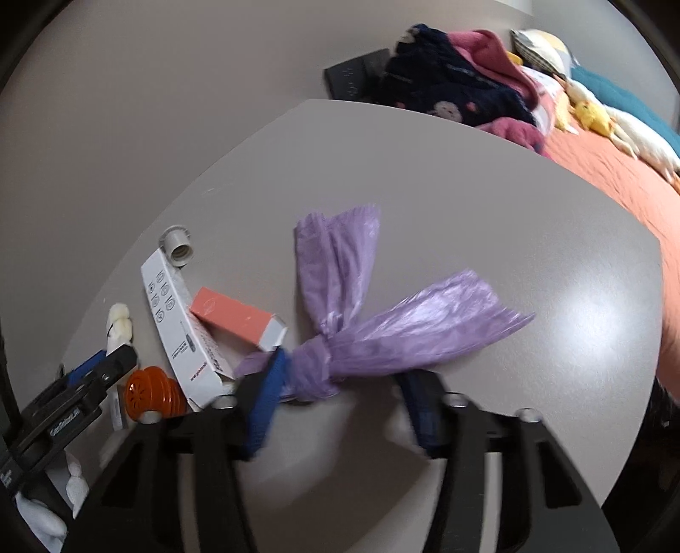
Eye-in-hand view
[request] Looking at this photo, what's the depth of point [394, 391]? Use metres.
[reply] Point [394, 391] sits about 0.117 m away.
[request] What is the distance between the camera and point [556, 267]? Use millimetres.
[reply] Around 121 mm.
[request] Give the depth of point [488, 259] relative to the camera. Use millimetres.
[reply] 137 mm from the camera.
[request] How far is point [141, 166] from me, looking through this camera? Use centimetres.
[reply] Depth: 21.9 cm.
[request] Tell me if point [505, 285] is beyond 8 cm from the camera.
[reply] yes
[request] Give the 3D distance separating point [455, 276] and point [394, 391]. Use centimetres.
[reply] About 7.0 cm, straight-line.
